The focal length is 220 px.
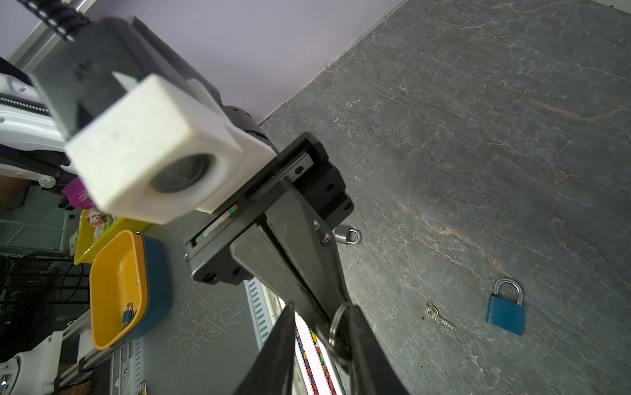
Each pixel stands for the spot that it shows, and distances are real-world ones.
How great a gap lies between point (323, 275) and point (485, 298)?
0.341 metres

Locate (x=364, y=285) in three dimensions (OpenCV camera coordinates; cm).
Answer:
(8.8, 14.6, 40.1)

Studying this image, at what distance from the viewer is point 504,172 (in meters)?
0.359

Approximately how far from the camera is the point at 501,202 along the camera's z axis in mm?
349

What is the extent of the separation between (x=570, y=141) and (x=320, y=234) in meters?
0.452

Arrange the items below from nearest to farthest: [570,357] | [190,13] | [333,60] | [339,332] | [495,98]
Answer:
[339,332], [570,357], [495,98], [190,13], [333,60]

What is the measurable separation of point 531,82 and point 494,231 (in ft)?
0.872

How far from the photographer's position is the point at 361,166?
478mm

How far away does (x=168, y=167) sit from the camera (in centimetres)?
6.2

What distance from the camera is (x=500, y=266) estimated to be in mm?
327

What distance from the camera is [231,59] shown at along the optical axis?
0.560 m

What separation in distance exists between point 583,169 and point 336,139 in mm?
414

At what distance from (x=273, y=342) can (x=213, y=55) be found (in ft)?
2.082

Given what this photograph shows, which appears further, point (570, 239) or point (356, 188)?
point (356, 188)

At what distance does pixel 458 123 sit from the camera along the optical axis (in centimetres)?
41.5

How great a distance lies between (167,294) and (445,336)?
630 millimetres

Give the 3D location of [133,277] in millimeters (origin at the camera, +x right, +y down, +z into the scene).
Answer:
(-508, 208, 643)

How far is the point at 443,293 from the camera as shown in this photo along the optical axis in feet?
1.140

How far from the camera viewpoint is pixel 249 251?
11.9 cm

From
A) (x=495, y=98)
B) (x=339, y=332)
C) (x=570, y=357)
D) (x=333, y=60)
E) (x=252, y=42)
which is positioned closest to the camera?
(x=339, y=332)

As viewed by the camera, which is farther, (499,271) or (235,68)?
(235,68)

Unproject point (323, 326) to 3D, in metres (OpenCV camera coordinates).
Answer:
(0.004, 0.054, 0.103)

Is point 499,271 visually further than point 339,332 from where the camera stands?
Yes
